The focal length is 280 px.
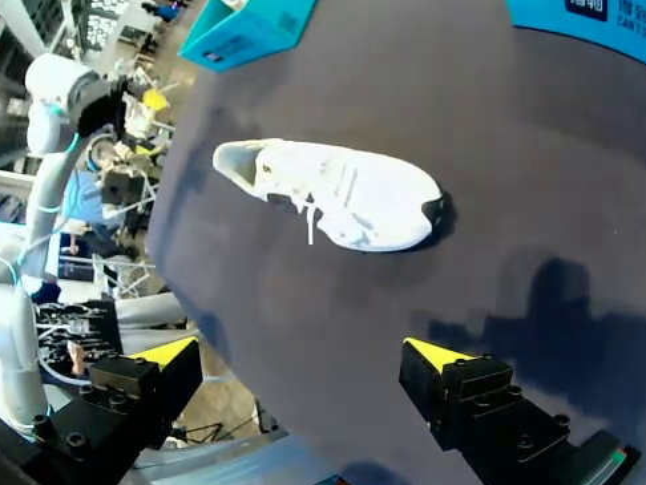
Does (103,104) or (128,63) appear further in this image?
(128,63)

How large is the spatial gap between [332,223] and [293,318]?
0.17 m

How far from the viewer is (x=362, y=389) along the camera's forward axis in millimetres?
304

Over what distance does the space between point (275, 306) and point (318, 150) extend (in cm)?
24.2

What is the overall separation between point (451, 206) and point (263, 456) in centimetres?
69.4

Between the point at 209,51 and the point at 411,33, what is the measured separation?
1.648 ft

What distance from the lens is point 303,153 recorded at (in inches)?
11.44

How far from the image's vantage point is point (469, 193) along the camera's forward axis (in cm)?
25.5

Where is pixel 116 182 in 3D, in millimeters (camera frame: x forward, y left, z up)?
(2027, 1898, 560)

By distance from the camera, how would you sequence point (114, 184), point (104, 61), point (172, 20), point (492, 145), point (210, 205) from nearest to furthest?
point (492, 145), point (210, 205), point (114, 184), point (104, 61), point (172, 20)

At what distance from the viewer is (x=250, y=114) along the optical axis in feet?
1.72

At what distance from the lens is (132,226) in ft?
8.99

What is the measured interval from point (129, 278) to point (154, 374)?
4.07 metres

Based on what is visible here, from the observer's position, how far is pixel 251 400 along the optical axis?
1.60m

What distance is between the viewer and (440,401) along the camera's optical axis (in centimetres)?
7.4

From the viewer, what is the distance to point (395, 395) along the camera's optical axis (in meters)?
0.28

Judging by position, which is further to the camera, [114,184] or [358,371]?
[114,184]

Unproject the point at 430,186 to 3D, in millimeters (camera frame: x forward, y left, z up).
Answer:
(238, -98, 50)

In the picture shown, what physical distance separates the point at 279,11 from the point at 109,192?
8.429 ft

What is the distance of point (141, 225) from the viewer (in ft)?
9.75

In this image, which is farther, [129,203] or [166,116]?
[166,116]

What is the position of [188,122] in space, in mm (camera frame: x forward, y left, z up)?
(768, 430, 390)

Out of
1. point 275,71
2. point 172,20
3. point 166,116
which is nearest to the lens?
point 275,71
